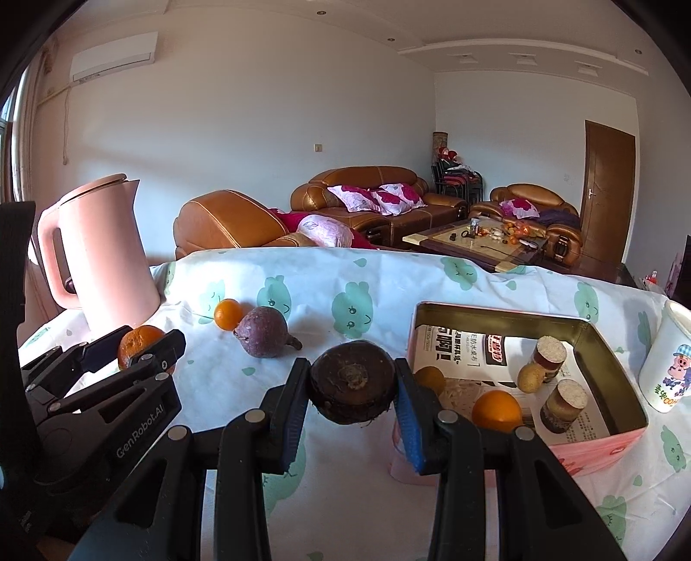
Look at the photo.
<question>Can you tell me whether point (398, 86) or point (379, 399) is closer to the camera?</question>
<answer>Point (379, 399)</answer>
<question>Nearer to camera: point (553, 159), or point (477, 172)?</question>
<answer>Point (553, 159)</answer>
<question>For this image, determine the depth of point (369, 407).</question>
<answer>0.09 meters</answer>
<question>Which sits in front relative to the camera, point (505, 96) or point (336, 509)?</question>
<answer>Point (336, 509)</answer>
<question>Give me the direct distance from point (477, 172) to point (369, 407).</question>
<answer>4.57 meters</answer>
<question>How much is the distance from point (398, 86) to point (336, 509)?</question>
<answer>4.31 meters</answer>
